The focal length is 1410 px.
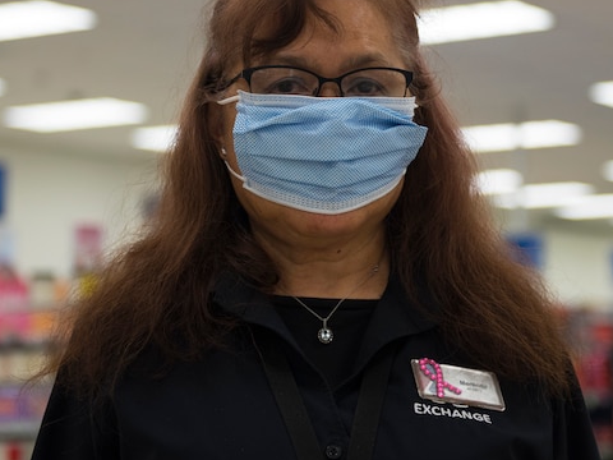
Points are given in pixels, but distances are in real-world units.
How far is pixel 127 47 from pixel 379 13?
10.9m

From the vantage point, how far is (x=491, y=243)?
1943mm

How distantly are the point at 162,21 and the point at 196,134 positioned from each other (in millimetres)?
9715

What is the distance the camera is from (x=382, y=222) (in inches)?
74.6

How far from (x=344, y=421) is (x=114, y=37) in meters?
10.6

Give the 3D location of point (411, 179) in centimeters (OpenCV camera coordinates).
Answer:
(15, -7, 196)

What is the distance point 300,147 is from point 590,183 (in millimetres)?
20126

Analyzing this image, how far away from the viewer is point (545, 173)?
20233mm

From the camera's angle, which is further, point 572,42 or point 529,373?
point 572,42

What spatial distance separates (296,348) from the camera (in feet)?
5.52

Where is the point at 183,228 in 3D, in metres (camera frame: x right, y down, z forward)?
(-0.16, 0.00, 1.88)

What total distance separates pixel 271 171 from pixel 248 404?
29 centimetres

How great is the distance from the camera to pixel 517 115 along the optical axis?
1538cm

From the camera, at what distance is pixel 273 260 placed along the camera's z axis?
5.92 ft

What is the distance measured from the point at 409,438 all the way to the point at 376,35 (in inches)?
19.6

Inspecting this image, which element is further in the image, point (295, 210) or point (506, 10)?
point (506, 10)

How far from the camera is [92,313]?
5.90 ft

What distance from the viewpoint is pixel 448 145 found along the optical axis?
196 centimetres

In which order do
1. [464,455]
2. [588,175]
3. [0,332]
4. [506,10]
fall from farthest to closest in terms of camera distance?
1. [588,175]
2. [506,10]
3. [0,332]
4. [464,455]

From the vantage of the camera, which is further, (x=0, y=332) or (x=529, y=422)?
(x=0, y=332)

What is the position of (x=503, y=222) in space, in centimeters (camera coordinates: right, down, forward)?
(31, -1, 224)

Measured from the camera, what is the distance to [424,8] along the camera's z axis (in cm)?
192

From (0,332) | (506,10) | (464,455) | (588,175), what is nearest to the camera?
(464,455)
